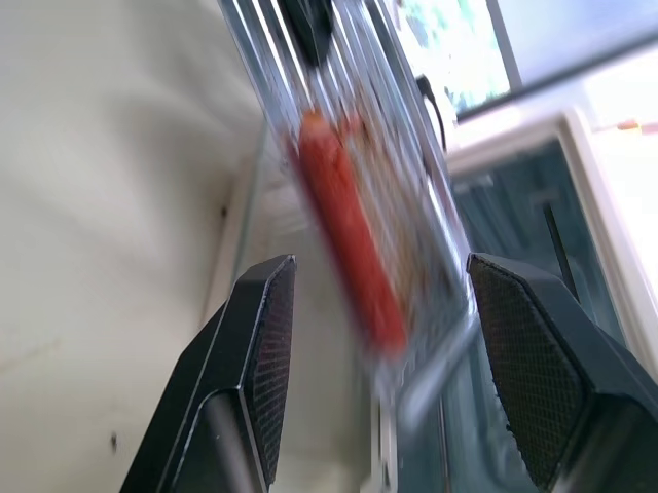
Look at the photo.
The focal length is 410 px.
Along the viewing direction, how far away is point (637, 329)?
19.2 cm

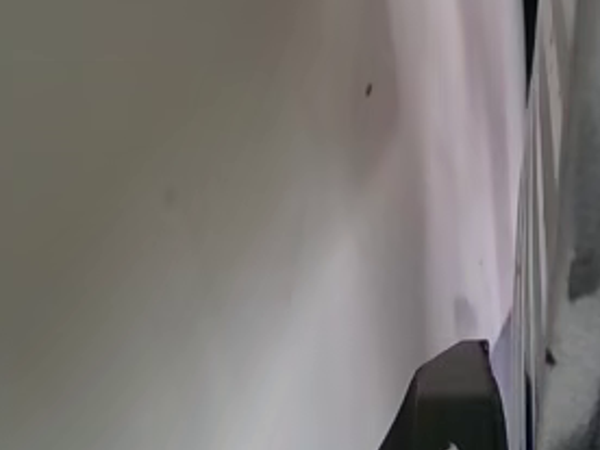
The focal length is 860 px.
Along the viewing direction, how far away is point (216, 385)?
17.1 cm

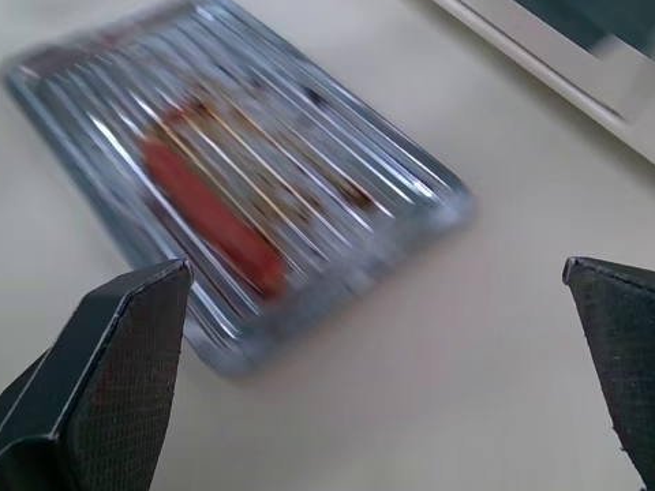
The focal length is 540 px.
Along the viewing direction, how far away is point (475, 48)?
32.7 cm

